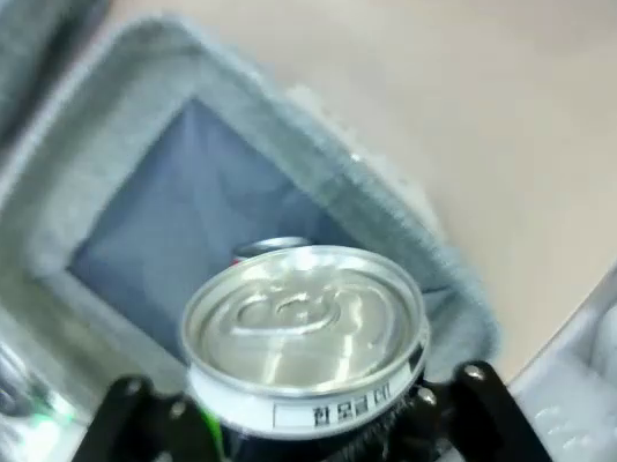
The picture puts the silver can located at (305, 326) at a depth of 10 cm.
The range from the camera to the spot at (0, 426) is 45 cm.
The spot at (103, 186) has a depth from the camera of 26 cm.
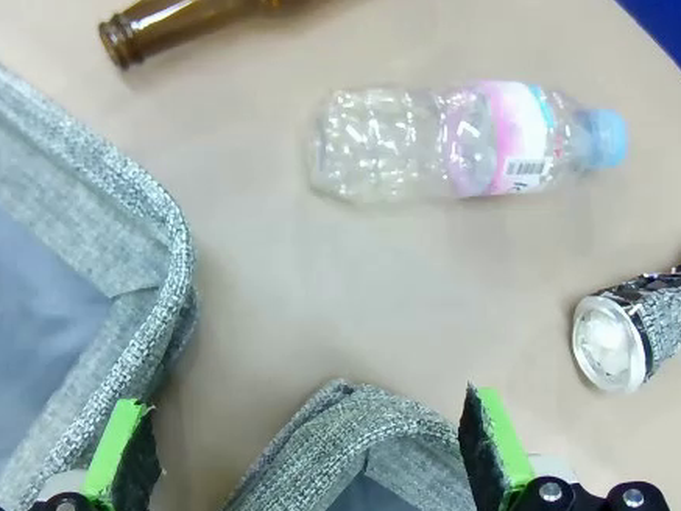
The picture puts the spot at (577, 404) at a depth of 29 cm.
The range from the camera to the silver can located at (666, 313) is 25 cm.
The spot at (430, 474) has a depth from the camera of 25 cm.
